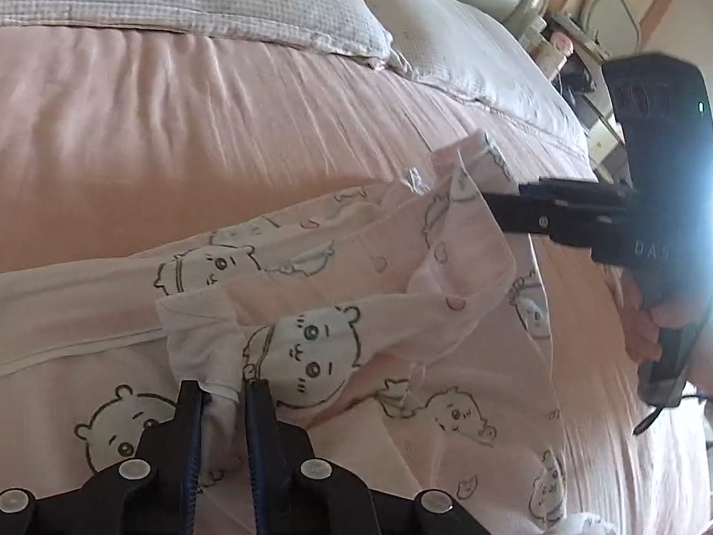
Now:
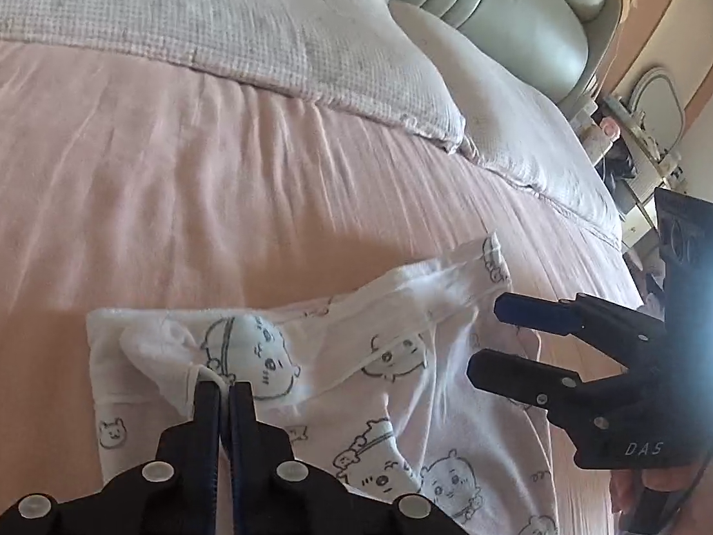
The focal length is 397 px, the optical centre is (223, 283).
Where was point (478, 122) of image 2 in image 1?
[407, 36]
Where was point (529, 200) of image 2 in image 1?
[478, 113]
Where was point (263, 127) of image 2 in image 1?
[143, 68]
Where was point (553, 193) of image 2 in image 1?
[505, 105]
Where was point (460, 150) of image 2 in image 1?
[389, 65]
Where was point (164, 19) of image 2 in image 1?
out of view
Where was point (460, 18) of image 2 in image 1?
out of view
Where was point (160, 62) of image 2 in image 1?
[35, 26]
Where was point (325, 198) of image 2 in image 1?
[214, 126]
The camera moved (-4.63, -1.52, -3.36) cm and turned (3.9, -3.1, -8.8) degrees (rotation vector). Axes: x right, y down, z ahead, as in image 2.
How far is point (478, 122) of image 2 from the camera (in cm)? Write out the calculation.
Match in image 1: (407, 36)
Lens distortion: too large to triangulate
Depth ≈ 36.6 cm
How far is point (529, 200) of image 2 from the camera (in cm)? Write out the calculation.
Match in image 1: (478, 113)
Lens distortion: too large to triangulate
Depth ≈ 38.1 cm
